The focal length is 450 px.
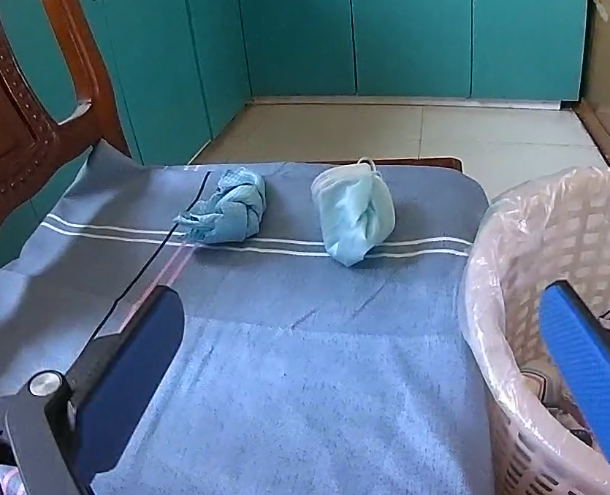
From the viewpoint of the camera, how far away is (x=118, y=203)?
46.5cm

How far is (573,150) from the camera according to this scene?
121.6 cm

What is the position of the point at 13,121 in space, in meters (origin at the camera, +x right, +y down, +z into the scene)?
(-0.290, -0.105, 0.361)

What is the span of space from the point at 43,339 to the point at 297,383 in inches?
8.35

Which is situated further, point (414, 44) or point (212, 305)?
point (414, 44)

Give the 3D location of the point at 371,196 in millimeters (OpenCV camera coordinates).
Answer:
(49, -37, 330)

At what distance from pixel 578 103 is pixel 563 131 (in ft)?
0.699

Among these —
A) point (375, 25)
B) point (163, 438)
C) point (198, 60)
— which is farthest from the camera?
point (375, 25)

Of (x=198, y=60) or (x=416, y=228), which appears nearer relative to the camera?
(x=416, y=228)

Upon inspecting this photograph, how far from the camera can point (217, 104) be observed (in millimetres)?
1432

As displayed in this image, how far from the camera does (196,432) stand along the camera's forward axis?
24.5 cm

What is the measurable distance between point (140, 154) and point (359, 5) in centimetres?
89.0

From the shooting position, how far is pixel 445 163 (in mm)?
437

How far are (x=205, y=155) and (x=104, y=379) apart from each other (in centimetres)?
140.0

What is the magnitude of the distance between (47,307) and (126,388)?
0.319m

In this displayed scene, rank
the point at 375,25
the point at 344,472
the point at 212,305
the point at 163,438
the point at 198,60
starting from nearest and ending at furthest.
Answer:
the point at 344,472 < the point at 163,438 < the point at 212,305 < the point at 198,60 < the point at 375,25

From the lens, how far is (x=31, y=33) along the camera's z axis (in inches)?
25.69

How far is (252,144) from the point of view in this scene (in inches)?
57.31

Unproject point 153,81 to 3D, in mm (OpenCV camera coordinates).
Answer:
(-408, -416, 1076)

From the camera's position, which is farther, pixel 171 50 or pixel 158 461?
pixel 171 50

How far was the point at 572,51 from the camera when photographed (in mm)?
1255

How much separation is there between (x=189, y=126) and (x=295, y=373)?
1.163 metres

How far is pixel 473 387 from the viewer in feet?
0.778
